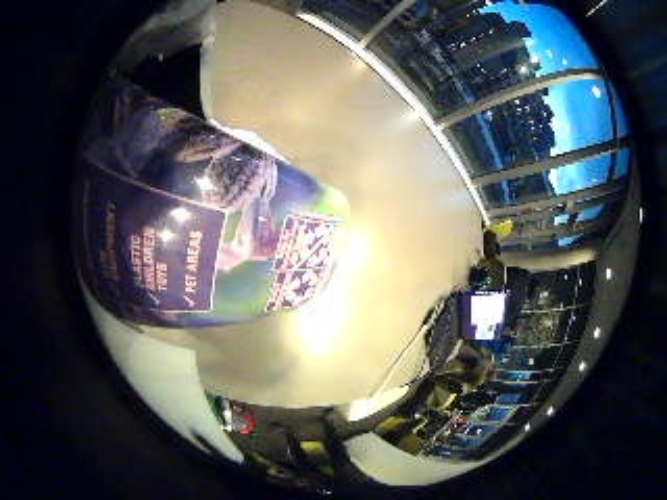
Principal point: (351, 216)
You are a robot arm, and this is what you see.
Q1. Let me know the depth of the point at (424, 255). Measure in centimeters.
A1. 43.2cm.

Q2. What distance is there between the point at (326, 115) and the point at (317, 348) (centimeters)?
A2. 46.1cm.

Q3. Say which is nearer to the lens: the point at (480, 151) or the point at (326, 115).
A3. The point at (326, 115).

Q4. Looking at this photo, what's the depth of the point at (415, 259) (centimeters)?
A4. 40.5cm.

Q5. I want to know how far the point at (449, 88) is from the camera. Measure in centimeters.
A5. 138.7cm.

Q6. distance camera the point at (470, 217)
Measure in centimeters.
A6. 77.9cm.

